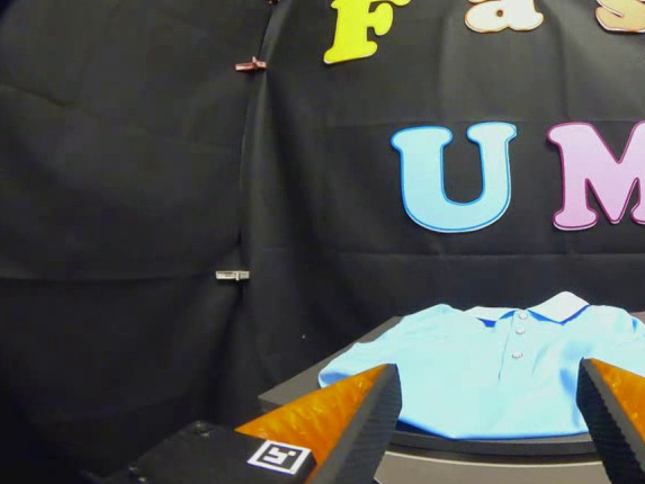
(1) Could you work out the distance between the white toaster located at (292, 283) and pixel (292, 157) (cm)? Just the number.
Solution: white toaster not visible
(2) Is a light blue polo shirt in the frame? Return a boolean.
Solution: true
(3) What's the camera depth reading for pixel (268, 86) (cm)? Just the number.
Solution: 117.1
